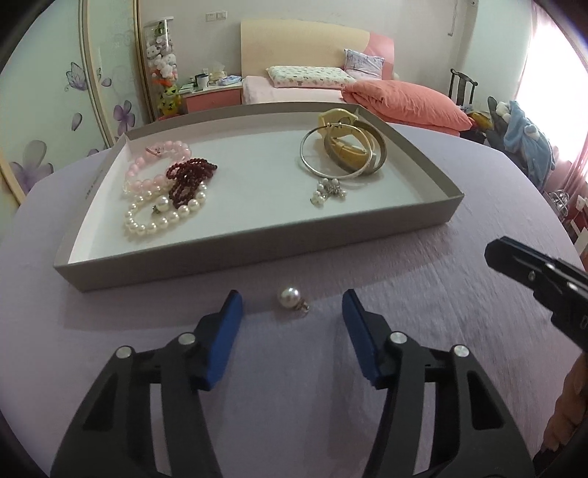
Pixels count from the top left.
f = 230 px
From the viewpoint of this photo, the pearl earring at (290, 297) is 12.0 cm away.
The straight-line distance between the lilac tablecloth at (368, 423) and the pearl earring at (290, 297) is 8.4 cm.
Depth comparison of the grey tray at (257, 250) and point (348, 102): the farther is point (348, 102).
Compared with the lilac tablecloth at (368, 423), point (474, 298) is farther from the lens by 4.6 cm.
